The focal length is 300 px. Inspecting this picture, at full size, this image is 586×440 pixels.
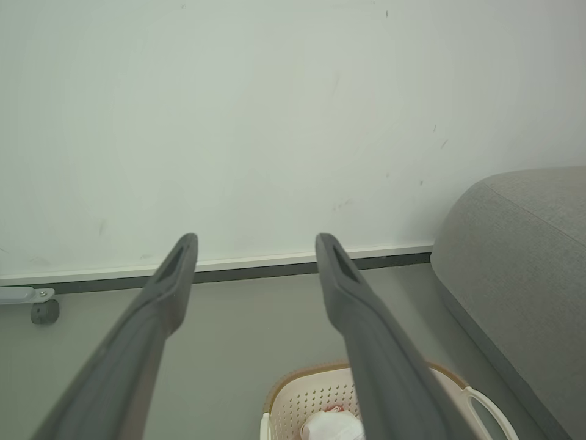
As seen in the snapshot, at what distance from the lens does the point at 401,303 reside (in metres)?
0.75

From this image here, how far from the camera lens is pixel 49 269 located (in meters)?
0.64

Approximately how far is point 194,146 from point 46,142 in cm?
29.0

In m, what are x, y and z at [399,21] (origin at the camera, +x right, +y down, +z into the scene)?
(0.193, -0.361, 0.566)

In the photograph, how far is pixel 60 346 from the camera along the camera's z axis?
0.56 metres

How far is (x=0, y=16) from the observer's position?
416 millimetres

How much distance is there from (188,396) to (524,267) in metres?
0.61

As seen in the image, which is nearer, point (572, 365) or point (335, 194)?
point (572, 365)

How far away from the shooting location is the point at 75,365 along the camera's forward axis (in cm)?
53.2

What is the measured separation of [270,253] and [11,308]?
664 millimetres

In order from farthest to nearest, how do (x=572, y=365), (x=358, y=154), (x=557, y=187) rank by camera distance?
(x=358, y=154) > (x=557, y=187) > (x=572, y=365)

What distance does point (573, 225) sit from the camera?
46.5 cm

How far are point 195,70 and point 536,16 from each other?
0.66 meters

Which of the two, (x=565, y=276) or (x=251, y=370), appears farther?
(x=251, y=370)

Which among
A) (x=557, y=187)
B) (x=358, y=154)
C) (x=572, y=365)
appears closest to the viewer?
(x=572, y=365)

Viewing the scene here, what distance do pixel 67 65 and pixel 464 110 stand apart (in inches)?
31.10

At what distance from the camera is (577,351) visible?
41.3cm

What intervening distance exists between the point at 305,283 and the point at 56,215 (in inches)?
24.39

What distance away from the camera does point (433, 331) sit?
27.00 inches

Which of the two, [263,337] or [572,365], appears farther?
[263,337]

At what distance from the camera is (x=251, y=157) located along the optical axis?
0.63m

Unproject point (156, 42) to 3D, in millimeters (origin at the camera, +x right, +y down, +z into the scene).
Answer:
(-235, -310, 493)

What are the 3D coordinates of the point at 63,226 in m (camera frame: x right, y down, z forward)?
(-0.521, 0.013, 0.605)
